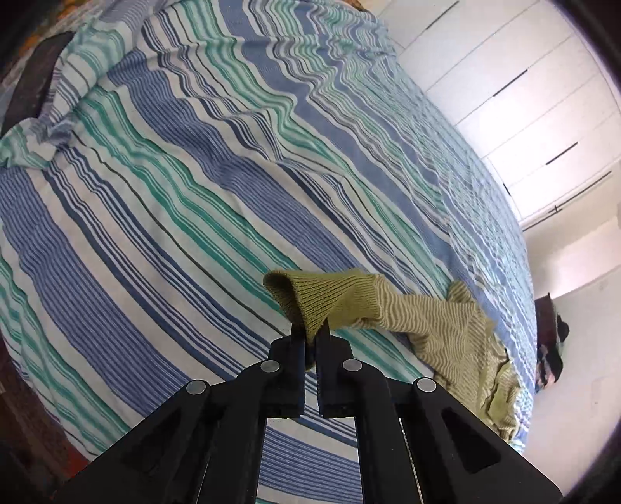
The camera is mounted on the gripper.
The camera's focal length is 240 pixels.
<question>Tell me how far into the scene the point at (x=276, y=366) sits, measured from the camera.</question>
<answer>7.8 cm</answer>
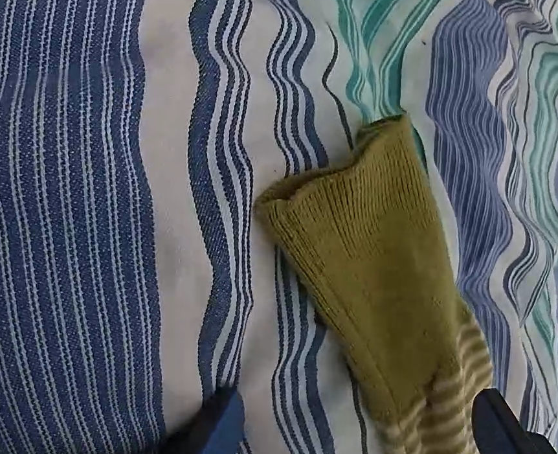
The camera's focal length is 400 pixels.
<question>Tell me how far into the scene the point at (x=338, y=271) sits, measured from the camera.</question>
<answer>11.6 cm</answer>
